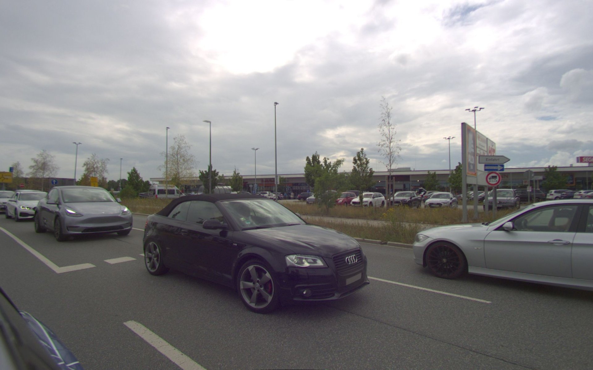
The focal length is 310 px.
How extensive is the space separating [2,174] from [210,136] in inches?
1361

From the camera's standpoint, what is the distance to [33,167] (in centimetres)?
4850

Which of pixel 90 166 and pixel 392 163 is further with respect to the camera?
pixel 90 166

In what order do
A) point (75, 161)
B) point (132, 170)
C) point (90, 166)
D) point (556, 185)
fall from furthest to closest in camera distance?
point (556, 185)
point (75, 161)
point (132, 170)
point (90, 166)

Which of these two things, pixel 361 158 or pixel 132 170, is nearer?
pixel 361 158

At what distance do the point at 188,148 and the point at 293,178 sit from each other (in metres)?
48.1

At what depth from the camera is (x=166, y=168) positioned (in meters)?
31.5

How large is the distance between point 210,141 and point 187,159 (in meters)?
7.19

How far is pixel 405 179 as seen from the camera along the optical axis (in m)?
73.9

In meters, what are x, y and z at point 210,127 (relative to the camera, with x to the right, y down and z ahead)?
(-6.82, -4.57, 25.69)

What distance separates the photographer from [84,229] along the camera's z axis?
8.71 m

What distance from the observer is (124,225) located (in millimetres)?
9460

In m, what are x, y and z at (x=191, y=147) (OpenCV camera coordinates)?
(-10.42, -3.69, 31.94)

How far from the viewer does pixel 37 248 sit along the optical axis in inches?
312

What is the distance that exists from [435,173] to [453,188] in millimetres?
23084

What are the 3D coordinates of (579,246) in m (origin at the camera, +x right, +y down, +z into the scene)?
(3.96, 0.84, 4.24)

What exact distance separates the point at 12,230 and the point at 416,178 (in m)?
73.6

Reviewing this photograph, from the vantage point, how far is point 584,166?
59263 millimetres

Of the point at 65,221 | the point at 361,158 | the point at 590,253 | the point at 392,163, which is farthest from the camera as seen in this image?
the point at 361,158

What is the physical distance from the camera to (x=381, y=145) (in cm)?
1783

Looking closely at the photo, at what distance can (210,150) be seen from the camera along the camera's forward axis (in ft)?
84.2

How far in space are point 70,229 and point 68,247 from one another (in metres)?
0.86

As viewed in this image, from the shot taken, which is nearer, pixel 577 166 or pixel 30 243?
pixel 30 243
